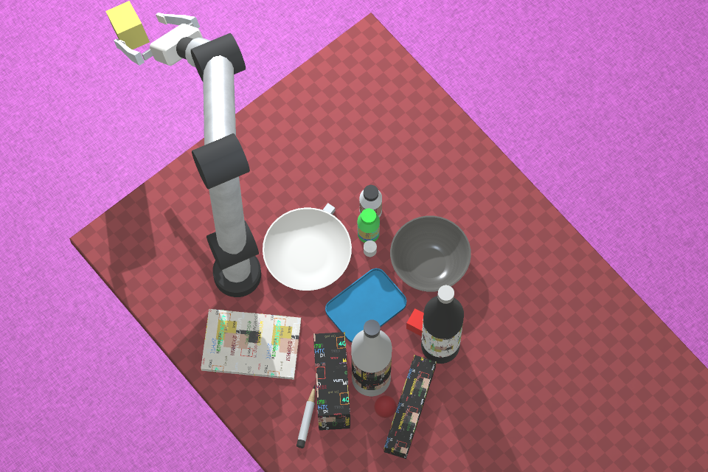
depth of the block seen at (127, 25)
(Unit: m) A rough figure will do. Tell me briefly.
=> Around 4.0 m.
Quick check: the bowl seen at (307, 248) wider than 0.3 m?
=> no
Depth reading at the bowl seen at (307, 248)? (Unit: m) A rough figure will do. Tell me briefly.
=> Its depth is about 4.2 m.
